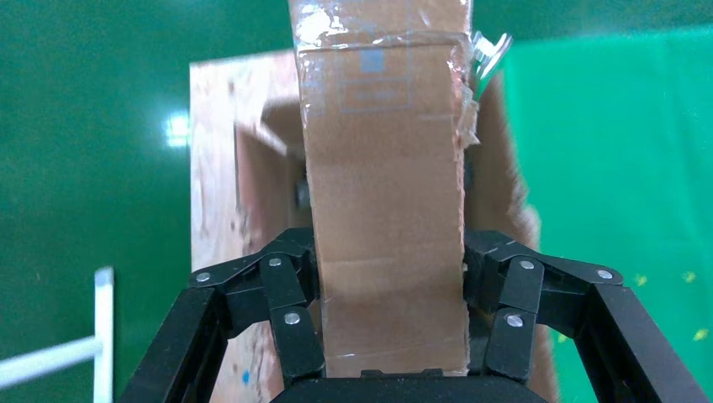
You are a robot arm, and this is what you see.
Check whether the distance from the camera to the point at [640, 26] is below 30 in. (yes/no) Yes
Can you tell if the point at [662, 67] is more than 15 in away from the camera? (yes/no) Yes
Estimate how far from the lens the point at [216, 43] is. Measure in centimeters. Looks like 61.0 cm.
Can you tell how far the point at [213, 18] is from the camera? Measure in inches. Close to 24.0 in.
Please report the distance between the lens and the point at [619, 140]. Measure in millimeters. Around 498 mm.
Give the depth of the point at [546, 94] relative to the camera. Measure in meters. I'd say 0.511 m.
